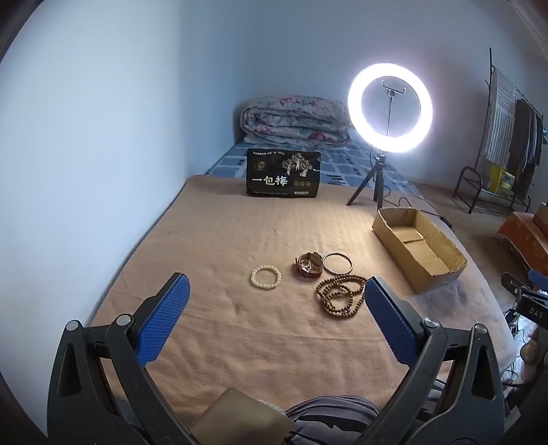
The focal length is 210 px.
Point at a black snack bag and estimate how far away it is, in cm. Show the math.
Location: (284, 173)
Opposite edges: (246, 171), (319, 175)
Apparent size = √((319 - 246)² + (175 - 171)²) = 73 px
True size ≈ 23.3 cm
Distance = focal length × true size / apparent size = 210 × 23.3 / 73 = 67.0 cm
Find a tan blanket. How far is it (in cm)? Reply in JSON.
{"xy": [273, 345], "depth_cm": 29.0}
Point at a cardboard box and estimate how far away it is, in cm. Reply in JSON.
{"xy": [428, 258], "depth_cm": 44.0}
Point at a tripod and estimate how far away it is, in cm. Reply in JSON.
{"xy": [377, 170], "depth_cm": 58.4}
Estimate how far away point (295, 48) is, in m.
1.282
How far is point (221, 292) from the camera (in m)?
0.371
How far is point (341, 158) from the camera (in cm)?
115.3
